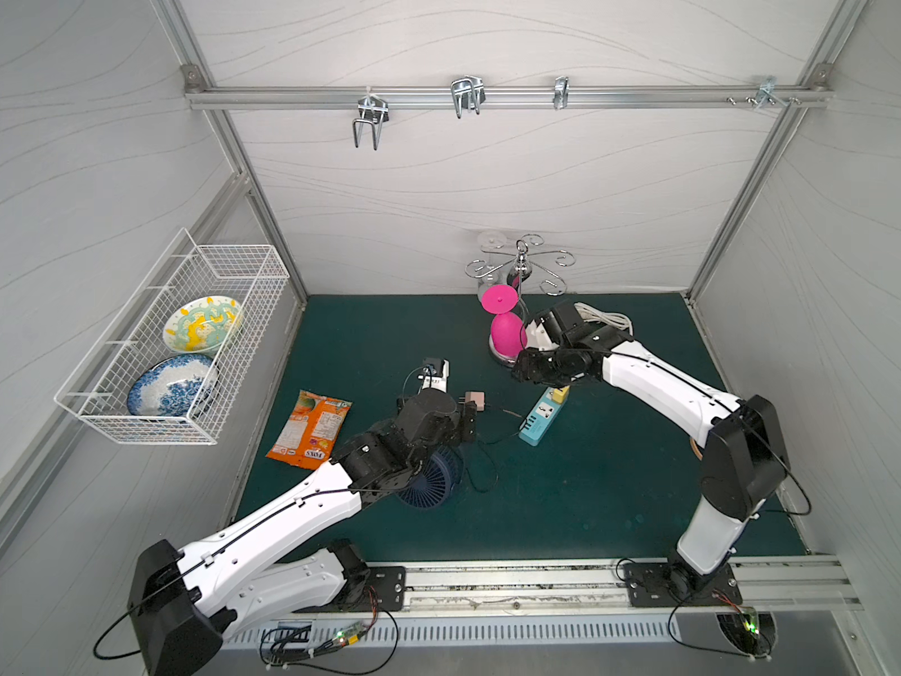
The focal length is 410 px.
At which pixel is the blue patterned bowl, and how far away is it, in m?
(175, 385), 0.642 m
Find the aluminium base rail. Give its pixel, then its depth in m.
(434, 587), 0.764 m
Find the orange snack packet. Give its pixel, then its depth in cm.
(313, 426), 93.5 cm
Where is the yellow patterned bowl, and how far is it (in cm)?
(201, 325), 71.5 cm
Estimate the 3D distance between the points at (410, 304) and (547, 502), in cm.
68.0
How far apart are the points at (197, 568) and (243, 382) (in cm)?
31.7
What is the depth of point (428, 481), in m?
0.789
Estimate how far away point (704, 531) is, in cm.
59.4
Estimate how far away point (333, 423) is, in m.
0.944
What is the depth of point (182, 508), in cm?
75.8
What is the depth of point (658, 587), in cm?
74.7
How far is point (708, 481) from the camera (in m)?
0.507
